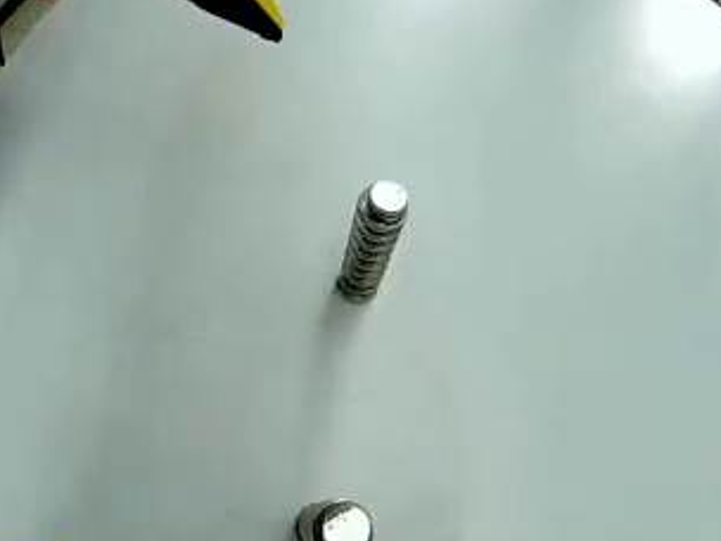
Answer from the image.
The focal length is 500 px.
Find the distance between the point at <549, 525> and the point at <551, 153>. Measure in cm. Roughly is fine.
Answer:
19 centimetres
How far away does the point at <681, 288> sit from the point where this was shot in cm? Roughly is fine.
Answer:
24 centimetres
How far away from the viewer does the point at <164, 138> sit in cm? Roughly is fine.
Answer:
22 centimetres
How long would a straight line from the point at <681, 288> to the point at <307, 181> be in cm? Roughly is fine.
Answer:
21 centimetres
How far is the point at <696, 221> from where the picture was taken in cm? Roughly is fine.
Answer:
27 centimetres
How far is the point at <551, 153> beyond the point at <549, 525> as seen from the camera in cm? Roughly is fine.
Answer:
10 centimetres
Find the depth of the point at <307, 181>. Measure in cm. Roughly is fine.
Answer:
22 centimetres
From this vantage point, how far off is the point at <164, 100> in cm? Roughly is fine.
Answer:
23 centimetres
